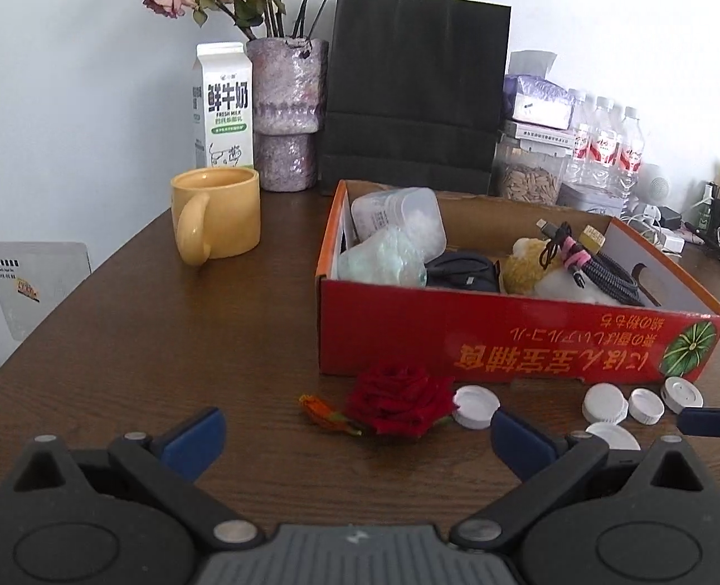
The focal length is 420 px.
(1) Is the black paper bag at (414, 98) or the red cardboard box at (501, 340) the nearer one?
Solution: the red cardboard box
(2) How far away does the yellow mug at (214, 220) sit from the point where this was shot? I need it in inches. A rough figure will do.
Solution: 15 in
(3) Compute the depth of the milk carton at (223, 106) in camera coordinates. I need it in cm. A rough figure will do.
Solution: 50 cm
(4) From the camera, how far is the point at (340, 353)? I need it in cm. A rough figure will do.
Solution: 25 cm
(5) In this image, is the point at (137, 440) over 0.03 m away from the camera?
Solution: yes
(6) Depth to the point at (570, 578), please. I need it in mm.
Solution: 42 mm
